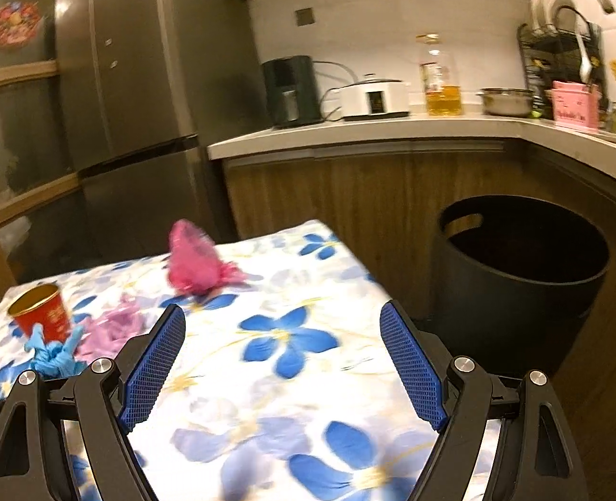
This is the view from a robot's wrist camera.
Prompt: what is distance of the surface at column 165, row 225 to the camera
Response: Relative to the camera, the surface at column 165, row 225 sits at a depth of 36.7 in.

Prompt: Where along the depth axis is the surface at column 513, row 158, counting from the camera?
Response: In this image, the depth of the surface at column 513, row 158 is roughly 26.1 in.

Prompt: Okay, how far behind the surface at column 206, row 431 does the surface at column 416, row 246 sit?
Response: Along the depth axis, the surface at column 416, row 246 lies beyond the surface at column 206, row 431 by 27.4 in.

Prompt: Okay, the surface at column 437, row 316 versus the surface at column 46, row 270: which one's closer to the camera?
Response: Looking at the surface at column 437, row 316 and the surface at column 46, row 270, the camera sits closer to the surface at column 437, row 316.

